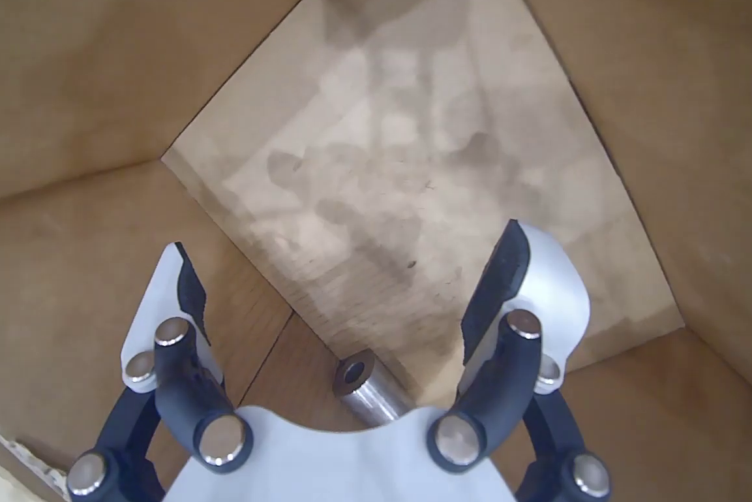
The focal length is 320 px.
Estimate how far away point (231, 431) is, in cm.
6.2
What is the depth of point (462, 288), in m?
0.205
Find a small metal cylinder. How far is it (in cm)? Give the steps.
Pixel: (370, 389)
Endpoints: (347, 407), (391, 373)
Size in the image = sqrt((391 - 347)^2 + (407 - 373)^2) = 56 px
True size ≈ 3.6 cm
Distance = focal length * true size / size in the image = 320 * 3.6 / 56 = 20.6 cm
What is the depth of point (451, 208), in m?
0.189
